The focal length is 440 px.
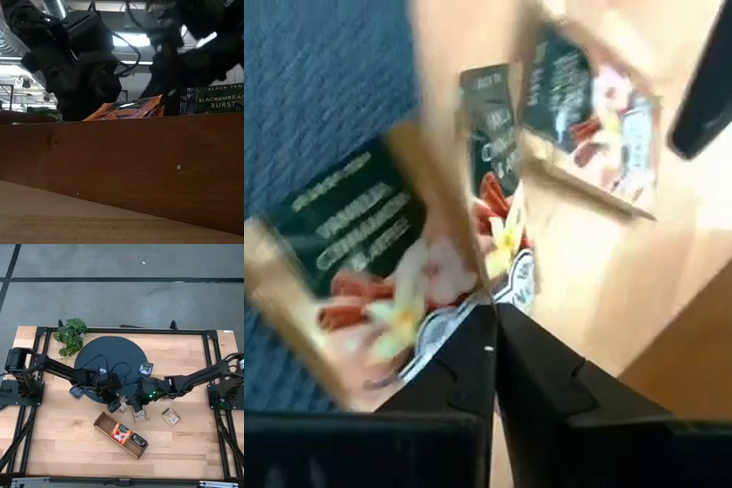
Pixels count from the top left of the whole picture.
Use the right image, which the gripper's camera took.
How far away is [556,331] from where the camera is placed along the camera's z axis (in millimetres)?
162

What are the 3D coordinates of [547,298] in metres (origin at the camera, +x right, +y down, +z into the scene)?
(0.021, 0.020, 0.160)

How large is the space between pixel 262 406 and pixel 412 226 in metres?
0.060

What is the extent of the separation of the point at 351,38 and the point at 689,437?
0.122 m

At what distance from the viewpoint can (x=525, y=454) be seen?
0.243 feet

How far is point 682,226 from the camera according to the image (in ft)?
0.703

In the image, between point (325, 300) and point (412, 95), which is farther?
point (412, 95)

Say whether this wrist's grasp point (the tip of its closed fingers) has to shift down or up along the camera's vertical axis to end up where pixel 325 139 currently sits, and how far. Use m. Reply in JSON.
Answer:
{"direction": "up", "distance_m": 0.048}

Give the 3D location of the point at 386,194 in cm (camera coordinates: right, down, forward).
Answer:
(-2.8, -1.3, 11.8)

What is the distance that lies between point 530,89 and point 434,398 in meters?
0.123

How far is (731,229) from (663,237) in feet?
0.200

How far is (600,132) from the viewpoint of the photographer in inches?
6.88

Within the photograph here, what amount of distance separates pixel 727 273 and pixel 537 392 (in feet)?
0.640

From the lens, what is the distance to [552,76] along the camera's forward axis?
162 millimetres

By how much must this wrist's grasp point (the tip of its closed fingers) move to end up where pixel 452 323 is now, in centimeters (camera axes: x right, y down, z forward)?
(-0.9, 0.3, 1.8)

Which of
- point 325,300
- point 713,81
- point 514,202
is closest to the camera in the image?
point 713,81

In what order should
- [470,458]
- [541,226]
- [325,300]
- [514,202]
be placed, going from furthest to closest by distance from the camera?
[541,226] > [514,202] > [325,300] > [470,458]

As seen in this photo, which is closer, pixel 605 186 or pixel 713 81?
pixel 713 81

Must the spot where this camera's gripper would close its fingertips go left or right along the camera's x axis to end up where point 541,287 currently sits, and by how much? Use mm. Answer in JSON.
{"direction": "right", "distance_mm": 21}

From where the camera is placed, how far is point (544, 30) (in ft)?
0.531

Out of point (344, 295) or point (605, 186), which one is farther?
point (605, 186)

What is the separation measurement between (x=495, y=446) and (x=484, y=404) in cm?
9.3

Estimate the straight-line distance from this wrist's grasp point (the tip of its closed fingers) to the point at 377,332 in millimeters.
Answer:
27

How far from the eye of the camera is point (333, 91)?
115mm

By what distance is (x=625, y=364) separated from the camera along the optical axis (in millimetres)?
185

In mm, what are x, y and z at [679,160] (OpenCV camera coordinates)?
(89, -39, 215)

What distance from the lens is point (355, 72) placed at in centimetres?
11.9
